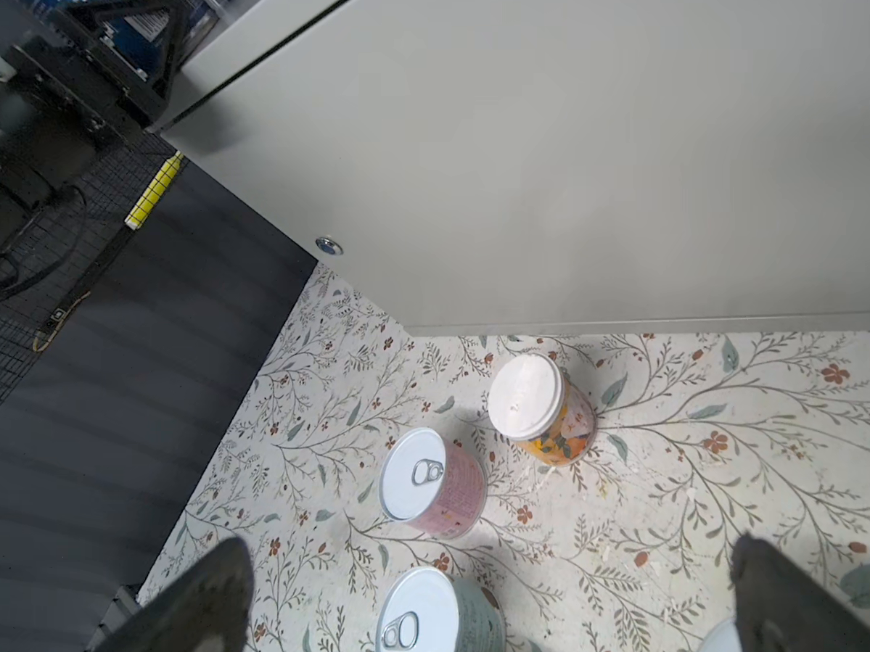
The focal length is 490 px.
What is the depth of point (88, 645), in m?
0.657
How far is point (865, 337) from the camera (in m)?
0.336
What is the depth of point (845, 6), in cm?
18.4
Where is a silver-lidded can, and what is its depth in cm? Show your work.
Position in the image: (441, 629)
Edge pixels: (376, 632), (504, 632)
Span in pixels = 504 − 376 = 128 px
Real span ≈ 9.4 cm
Distance = focal length × real span ÷ span in pixels = 490 × 9.4 ÷ 128 = 36.0 cm
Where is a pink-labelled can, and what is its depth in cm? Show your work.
Position in the image: (431, 487)
Edge pixels: (384, 463), (484, 502)
Span in pixels = √((484 − 384)² + (502 − 463)²) = 107 px
Real span ≈ 9.4 cm
Distance = focal length × real span ÷ span in pixels = 490 × 9.4 ÷ 107 = 43.0 cm
